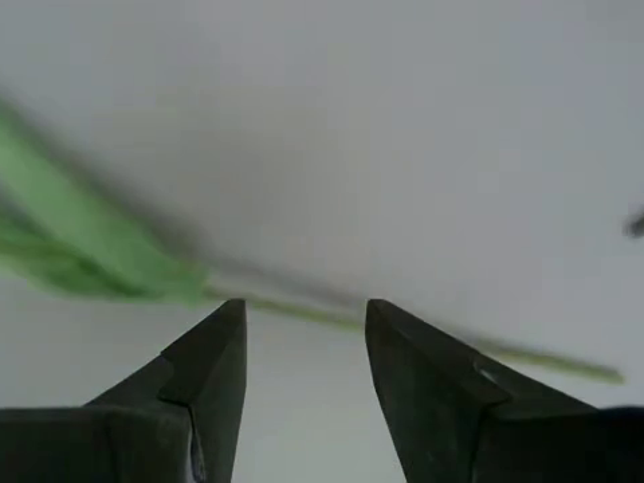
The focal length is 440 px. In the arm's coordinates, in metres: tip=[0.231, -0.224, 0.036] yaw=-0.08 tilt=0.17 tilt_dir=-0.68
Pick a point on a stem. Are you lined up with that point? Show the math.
Stem: at (295, 311)
Where the gripper would land: (280, 250)
Gap right in the image ~ 0.006 m
Gap up in the image ~ -0.026 m
Image right, in the arm's axes = (cos(yaw), sin(yaw)) = (cos(-0.08), sin(-0.08)) = (0.997, -0.080)
Image up, in the arm's axes = (-sin(yaw), cos(yaw)) = (0.080, 0.997)
Move = gap right * image right + gap up * image up = 0.006 * (0.997, -0.080) + (-0.026) * (0.080, 0.997) = (0.004, -0.026) m
Target = tip + move = (0.231, -0.224) + (0.004, -0.026) = (0.235, -0.250) m
Length of the move = sqrt(0.004**2 + (-0.026)**2) = 0.026 m
Lined up (within 0.02 m)? 0.026 >= 0.02, so no
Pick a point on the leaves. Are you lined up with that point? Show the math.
Leaves: at (63, 220)
Where the gripper would land: (280, 250)
Gap right in the image ~ -0.065 m
Gap up in the image ~ 0.018 m
Image right, in the arm's axes = (cos(yaw), sin(yaw)) = (cos(-0.08), sin(-0.08)) = (0.997, -0.080)
Image up, in the arm's axes = (-sin(yaw), cos(yaw)) = (0.080, 0.997)
Move = gap right * image right + gap up * image up = -0.065 * (0.997, -0.080) + 0.018 * (0.080, 0.997) = (-0.063, 0.023) m
Target = tip + move = (0.231, -0.224) + (-0.063, 0.023) = (0.168, -0.201) m
Length of the move = sqrt((-0.063)**2 + 0.023**2) = 0.067 m
Lined up (within 0.02 m)? 0.067 >= 0.02, so no
